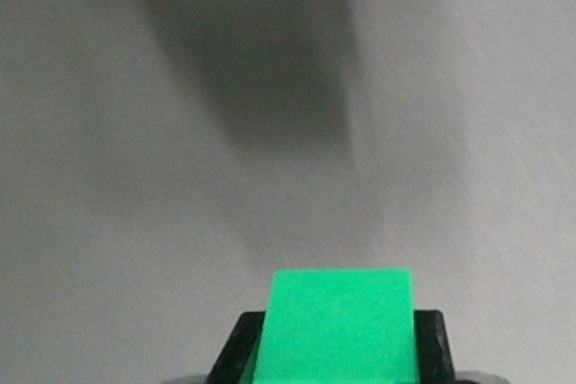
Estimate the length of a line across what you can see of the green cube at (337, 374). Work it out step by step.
True span ≈ 3.5 cm
Endpoints: (254, 376), (417, 373)
Span in pixels = √((417 - 254)² + (376 - 373)²) = 163 px
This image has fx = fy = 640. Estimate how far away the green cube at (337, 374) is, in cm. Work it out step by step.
Depth = focal length × true span / span in pixels = 640 × 3.5 / 163 = 13.7 cm
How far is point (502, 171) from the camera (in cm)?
19.6
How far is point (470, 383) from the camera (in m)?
0.120
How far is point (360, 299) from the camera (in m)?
0.153
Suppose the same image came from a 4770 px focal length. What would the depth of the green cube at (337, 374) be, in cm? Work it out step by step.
Depth = focal length × true span / span in pixels = 4770 × 3.5 / 163 = 102.4 cm
